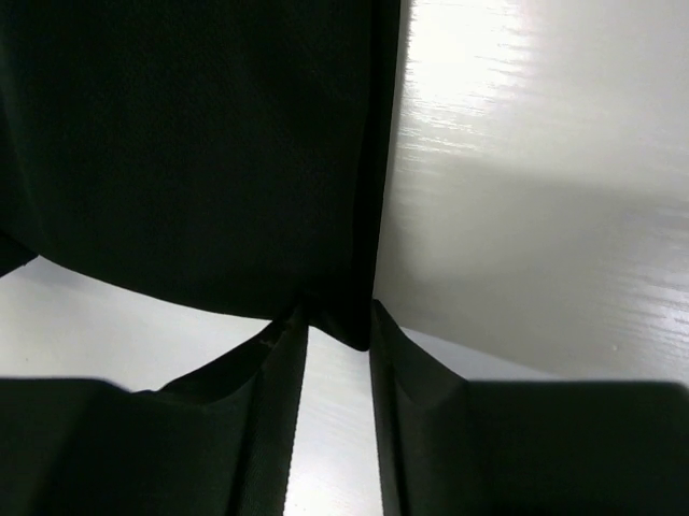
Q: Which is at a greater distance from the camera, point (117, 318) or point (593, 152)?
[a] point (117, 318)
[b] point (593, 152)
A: [a]
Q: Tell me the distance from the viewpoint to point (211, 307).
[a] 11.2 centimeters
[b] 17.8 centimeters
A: [b]
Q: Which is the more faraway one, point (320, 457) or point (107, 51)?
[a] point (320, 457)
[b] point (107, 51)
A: [a]
